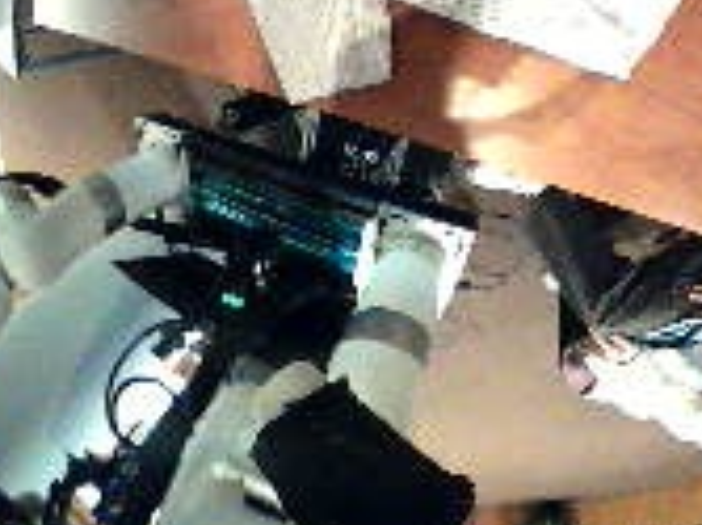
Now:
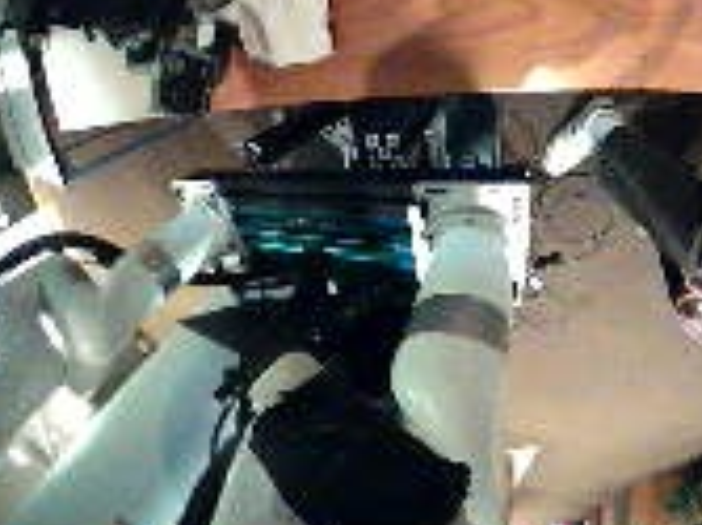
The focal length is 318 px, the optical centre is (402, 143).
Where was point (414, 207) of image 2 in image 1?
[371, 222]
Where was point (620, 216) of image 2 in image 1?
[532, 262]
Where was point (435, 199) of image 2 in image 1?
[394, 222]
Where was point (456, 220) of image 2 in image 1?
[405, 243]
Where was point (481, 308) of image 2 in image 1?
[416, 330]
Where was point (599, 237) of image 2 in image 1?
[506, 275]
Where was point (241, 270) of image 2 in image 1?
[179, 223]
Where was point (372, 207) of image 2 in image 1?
[329, 207]
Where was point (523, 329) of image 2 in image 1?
hidden
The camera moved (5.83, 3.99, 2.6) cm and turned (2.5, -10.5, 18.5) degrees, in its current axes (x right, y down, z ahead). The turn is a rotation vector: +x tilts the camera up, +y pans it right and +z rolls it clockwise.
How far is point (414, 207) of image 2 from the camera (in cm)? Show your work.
Match in image 1: (371, 222)
Lens distortion: small
Corrected for the turn = (371, 222) rotated by (-2.5, 10.5, -18.5) degrees = (458, 234)
Shift in x = 458 − 414 = 44 px
Pixels from centre = 458 − 402 = 56 px
Depth = (focal length × move right − pixels from centre × move ahead) ÷ shift = (318 × 5.83 − 56 × 2.6) ÷ 44 = (1853.94 − 145.6) ÷ 44 = 1708.34 ÷ 44 = 38.8 cm
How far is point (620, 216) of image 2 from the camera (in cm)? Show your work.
Match in image 1: (532, 262)
Lens distortion: too large to triangulate
Depth by eye ≈ 101.1 cm
